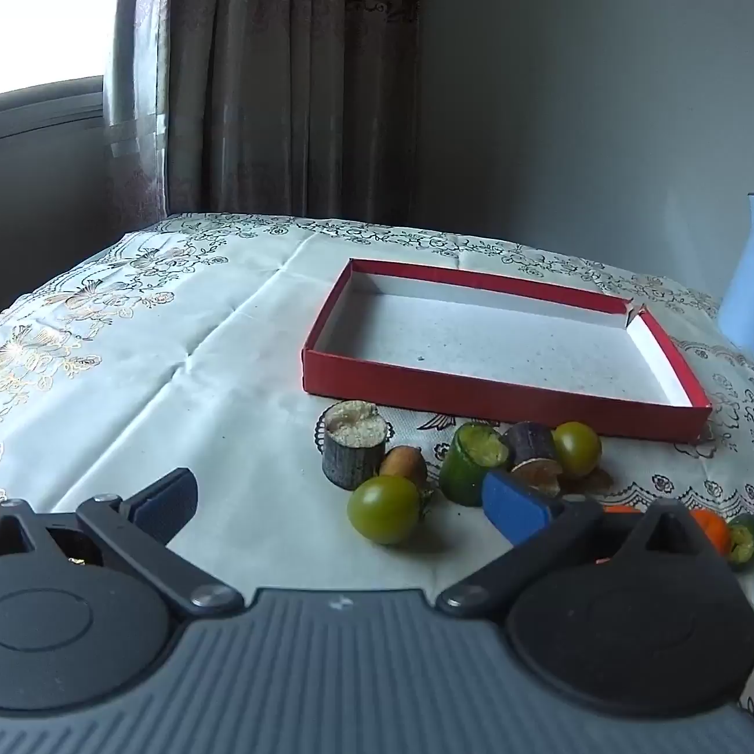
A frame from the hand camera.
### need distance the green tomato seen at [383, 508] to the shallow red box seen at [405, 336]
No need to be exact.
Just about 0.20 m.

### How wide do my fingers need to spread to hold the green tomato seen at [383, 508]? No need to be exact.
roughly 0.03 m

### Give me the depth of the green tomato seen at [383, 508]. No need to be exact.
It's 0.18 m away.

